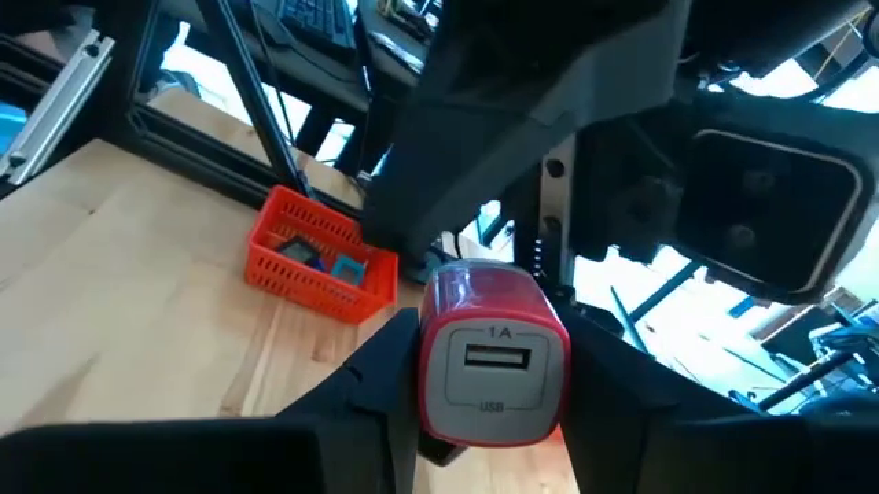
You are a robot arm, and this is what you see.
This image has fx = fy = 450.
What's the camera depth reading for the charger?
Approximately 0.081 m.
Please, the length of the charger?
Approximately 0.040 m.
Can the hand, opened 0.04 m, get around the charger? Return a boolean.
true
